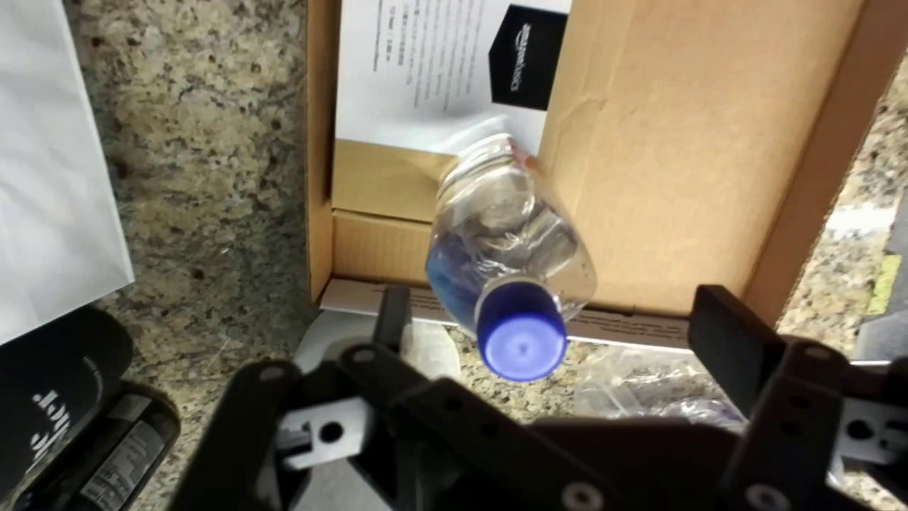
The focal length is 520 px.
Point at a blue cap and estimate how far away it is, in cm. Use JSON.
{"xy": [522, 348], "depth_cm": 17.1}
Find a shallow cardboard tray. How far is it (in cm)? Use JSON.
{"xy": [818, 176], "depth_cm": 33.4}
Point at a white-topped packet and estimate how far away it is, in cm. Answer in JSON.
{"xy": [432, 77], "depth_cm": 30.8}
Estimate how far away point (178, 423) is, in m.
0.448
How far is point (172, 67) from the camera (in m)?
0.336
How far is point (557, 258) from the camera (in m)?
0.213
